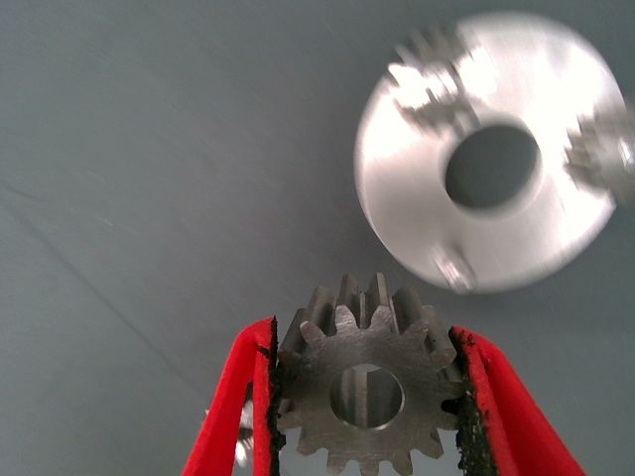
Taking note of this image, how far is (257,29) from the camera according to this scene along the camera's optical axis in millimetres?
191

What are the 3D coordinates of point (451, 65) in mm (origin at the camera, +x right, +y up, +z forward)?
(54, 75, 162)

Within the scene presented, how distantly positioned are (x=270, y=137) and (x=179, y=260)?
0.307 ft

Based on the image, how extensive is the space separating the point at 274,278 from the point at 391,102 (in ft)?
0.39

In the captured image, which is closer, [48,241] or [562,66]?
[562,66]

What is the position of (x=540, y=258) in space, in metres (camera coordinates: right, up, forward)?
(0.125, -0.009, 0.221)

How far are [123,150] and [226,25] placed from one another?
0.09 metres

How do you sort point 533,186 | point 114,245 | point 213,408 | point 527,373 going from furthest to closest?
point 527,373 > point 114,245 > point 533,186 > point 213,408

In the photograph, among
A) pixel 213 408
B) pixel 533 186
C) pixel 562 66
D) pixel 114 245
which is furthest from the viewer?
pixel 114 245

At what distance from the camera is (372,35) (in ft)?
0.62

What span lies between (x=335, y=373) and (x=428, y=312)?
0.03 m

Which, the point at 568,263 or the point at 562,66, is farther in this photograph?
the point at 568,263

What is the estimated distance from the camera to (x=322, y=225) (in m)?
0.22

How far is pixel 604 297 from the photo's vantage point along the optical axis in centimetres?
23.4

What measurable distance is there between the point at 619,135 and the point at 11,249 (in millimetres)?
335

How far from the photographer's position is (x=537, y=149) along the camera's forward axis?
20.2 cm

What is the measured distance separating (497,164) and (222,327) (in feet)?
0.63

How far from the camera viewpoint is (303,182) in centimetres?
21.6

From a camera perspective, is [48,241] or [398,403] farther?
[48,241]

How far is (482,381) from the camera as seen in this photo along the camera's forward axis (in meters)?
0.07

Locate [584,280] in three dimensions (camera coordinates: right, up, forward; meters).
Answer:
(0.157, -0.023, 0.230)

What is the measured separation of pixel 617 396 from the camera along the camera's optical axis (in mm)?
260

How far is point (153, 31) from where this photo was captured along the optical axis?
19.3cm
